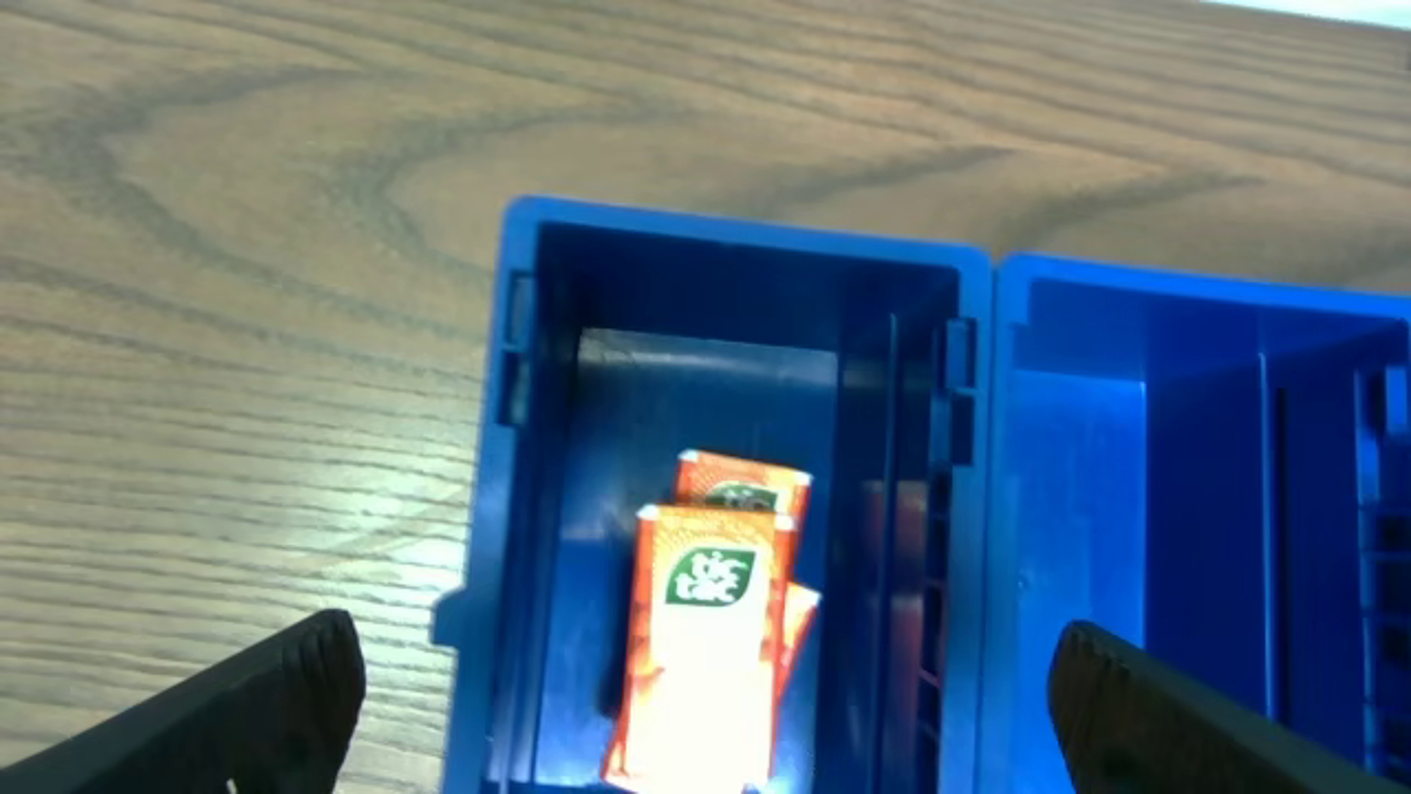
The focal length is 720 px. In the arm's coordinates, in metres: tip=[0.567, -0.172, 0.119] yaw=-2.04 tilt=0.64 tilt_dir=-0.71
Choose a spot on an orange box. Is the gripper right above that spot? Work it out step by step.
Orange box: pixel (708, 576)
Going straight down, the gripper lands at: (656, 598)
Gap right in the picture ~ 0.012 m
Gap up in the picture ~ 0.006 m
Picture right, in the arm's axes = (cos(yaw), sin(yaw)) = (cos(-2.04), sin(-2.04)) = (-0.452, -0.892)
Picture up, in the arm's axes = (-sin(yaw), cos(yaw)) = (0.892, -0.452)
Move = gap right * picture right + gap up * picture up = 0.012 * (-0.452, -0.892) + 0.006 * (0.892, -0.452) = (0.000, -0.013) m
Target = tip + move = (0.567, -0.172) + (0.000, -0.013) = (0.567, -0.185) m
Length of the move = sqrt(0.000**2 + (-0.013)**2) = 0.013 m
Lined up (within 0.02 m)? 0.013 < 0.02, so yes
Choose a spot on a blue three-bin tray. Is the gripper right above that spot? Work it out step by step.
Blue three-bin tray: pixel (1125, 428)
Going straight down, the gripper lands at: (656, 598)
Gap right in the picture ~ 0.151 m
Gap up in the picture ~ 0.049 m
Picture right, in the arm's axes = (cos(yaw), sin(yaw)) = (cos(-2.04), sin(-2.04)) = (-0.452, -0.892)
Picture up, in the arm's axes = (-sin(yaw), cos(yaw)) = (0.892, -0.452)
Move = gap right * picture right + gap up * picture up = 0.151 * (-0.452, -0.892) + 0.049 * (0.892, -0.452) = (-0.025, -0.157) m
Target = tip + move = (0.567, -0.172) + (-0.025, -0.157) = (0.542, -0.329) m
Length of the move = sqrt((-0.025)**2 + (-0.157)**2) = 0.159 m
Lined up (within 0.02 m)? 0.159 >= 0.02, so no
